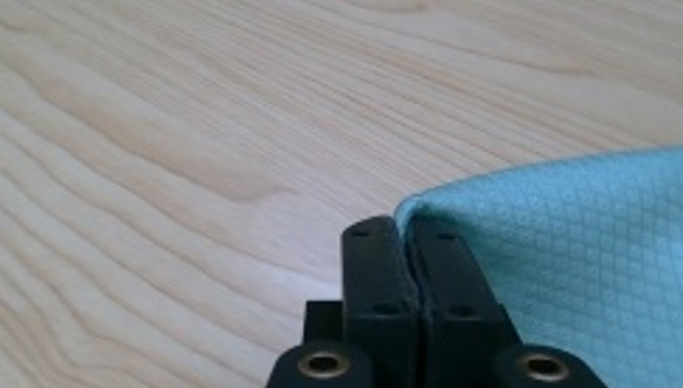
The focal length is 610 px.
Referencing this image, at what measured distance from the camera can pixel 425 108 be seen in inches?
7.90

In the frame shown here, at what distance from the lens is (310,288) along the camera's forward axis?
160mm

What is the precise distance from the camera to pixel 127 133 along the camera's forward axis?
20.1cm

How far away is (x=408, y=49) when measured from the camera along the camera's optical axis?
0.719 feet

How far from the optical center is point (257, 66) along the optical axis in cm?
21.8

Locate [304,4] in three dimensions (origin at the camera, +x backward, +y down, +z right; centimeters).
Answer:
(-24.0, -7.2, -1.4)

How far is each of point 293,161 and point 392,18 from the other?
7.7cm

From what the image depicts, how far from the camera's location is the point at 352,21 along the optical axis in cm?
23.2

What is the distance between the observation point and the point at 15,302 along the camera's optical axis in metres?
0.163

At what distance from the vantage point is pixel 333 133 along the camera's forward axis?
0.196 meters

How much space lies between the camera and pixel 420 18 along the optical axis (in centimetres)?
23.0

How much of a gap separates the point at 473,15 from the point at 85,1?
0.496 feet

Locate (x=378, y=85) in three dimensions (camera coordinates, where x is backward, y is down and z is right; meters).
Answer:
(-0.208, -0.036, 0.012)

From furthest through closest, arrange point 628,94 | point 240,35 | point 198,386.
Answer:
1. point 240,35
2. point 628,94
3. point 198,386

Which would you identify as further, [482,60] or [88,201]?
[482,60]

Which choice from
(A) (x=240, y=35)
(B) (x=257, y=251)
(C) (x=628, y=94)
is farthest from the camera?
(A) (x=240, y=35)

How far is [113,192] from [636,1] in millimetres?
195

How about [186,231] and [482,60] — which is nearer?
[186,231]

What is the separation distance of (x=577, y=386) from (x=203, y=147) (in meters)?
0.151

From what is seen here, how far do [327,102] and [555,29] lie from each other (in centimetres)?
8.7

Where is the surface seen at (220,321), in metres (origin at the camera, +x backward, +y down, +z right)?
(-0.155, 0.033, -0.031)

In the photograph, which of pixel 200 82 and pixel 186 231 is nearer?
pixel 186 231

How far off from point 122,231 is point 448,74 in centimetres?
11.6
